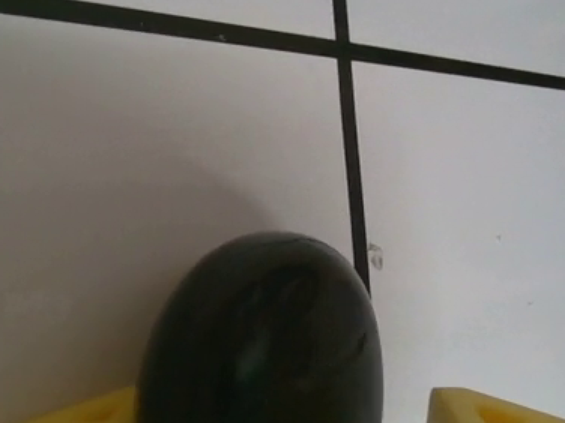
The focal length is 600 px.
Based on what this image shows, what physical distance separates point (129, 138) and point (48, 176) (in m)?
0.015

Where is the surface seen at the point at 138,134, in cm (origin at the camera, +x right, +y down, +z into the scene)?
(-2.4, -1.3, 10.0)

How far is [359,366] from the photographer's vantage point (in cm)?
8.2

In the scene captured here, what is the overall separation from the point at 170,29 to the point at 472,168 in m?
0.080

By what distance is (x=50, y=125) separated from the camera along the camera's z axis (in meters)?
0.093

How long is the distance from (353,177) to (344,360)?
2.08 inches

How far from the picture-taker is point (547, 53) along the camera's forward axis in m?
0.166

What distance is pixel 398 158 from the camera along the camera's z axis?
0.433 feet

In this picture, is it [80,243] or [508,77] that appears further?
[508,77]

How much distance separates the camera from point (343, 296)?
0.272ft

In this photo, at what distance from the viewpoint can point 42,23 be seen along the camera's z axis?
0.094 m

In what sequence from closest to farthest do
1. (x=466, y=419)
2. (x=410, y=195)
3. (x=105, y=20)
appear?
(x=466, y=419), (x=105, y=20), (x=410, y=195)

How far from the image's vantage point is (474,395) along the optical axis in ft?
0.281

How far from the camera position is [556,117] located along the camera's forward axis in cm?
16.5

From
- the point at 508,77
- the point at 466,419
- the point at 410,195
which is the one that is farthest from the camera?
the point at 508,77

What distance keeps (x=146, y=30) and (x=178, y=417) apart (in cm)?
6.5

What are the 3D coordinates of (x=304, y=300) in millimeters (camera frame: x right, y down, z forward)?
(3, 12, 77)

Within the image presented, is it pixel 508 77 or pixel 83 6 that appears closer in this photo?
pixel 83 6

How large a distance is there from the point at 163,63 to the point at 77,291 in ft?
0.136

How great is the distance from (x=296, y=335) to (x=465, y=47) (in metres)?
0.102

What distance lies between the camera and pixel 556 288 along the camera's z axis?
158 millimetres

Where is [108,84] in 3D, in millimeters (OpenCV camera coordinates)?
(-29, -21, 98)

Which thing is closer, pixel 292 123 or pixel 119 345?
pixel 119 345
